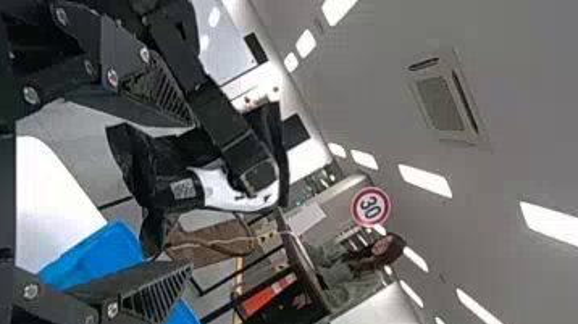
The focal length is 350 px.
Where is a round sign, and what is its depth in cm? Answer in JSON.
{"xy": [370, 205], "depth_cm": 398.2}
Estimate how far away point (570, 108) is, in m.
2.035
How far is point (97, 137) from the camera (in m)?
2.650
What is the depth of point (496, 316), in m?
4.402
